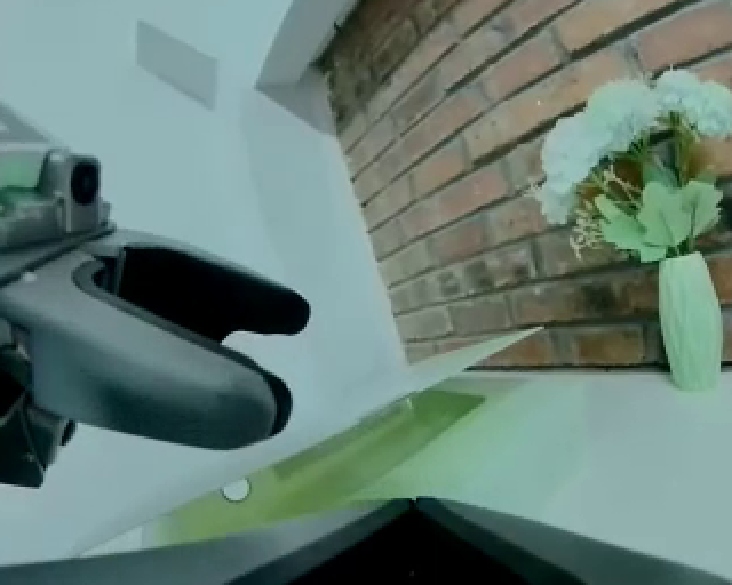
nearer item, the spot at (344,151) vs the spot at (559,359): spot at (559,359)
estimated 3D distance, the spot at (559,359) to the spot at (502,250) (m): 0.166
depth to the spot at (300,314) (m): 0.184
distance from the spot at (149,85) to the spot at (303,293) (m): 0.638
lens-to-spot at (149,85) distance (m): 0.713
